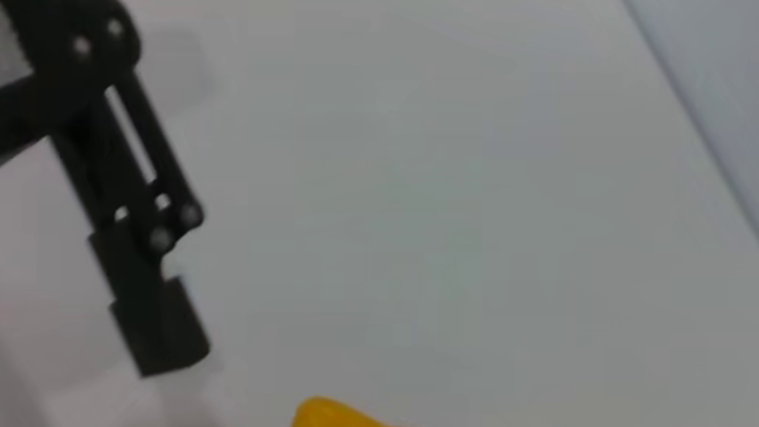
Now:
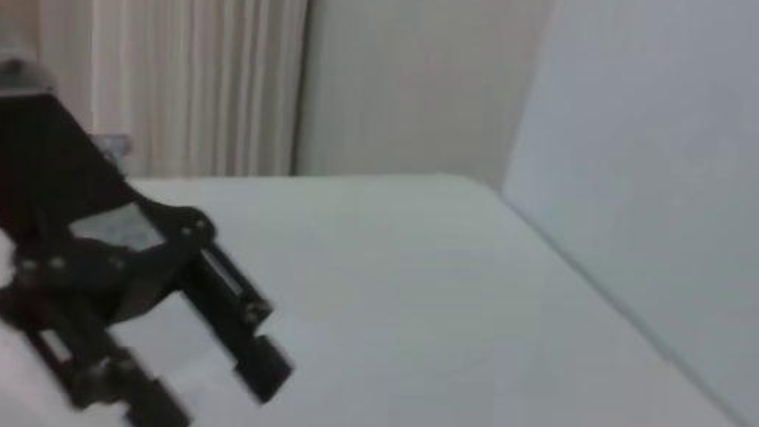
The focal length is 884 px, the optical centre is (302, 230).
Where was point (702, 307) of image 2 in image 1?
out of view
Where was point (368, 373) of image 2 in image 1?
[360, 179]
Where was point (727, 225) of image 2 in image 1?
out of view
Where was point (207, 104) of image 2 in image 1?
out of view
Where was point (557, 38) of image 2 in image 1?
out of view
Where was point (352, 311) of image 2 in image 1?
[354, 79]
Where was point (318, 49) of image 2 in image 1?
out of view
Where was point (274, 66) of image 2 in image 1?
out of view
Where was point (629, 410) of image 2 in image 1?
[687, 285]
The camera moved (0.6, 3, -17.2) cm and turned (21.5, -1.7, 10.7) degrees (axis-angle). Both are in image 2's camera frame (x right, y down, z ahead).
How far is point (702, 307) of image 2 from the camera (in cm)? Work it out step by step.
Match in image 1: out of view, so can't triangulate
Depth by eye: about 59.7 cm
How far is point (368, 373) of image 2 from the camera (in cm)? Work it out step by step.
Match in image 1: (360, 179)
Lens distortion: small
Corrected for the turn = (360, 179) rotated by (-21.5, 1.7, -10.7) degrees = (411, 506)
Parallax in y = 506 - 373 = 133 px
Pixels from centre = 506 - 230 = 276 px
Depth = (focal length * move down - pixels from centre * move ahead) / parallax = (884 * 3 - 276 * (-17.2)) / 133 = (2652 - (-4747.2)) / 133 = 7399.2 / 133 = 55.6 cm
